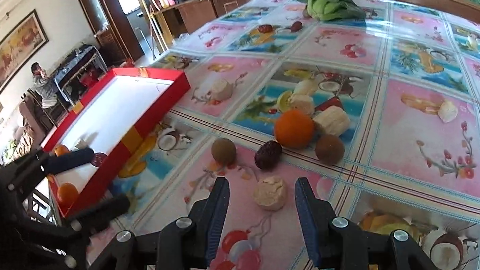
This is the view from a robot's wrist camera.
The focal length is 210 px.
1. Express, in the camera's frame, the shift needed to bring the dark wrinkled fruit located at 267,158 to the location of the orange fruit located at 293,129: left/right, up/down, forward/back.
Right 0.021 meters / up 0.023 meters / back 0.001 meters.
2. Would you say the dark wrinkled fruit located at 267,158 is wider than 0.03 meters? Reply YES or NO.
NO.
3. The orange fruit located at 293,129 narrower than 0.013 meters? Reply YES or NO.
NO.
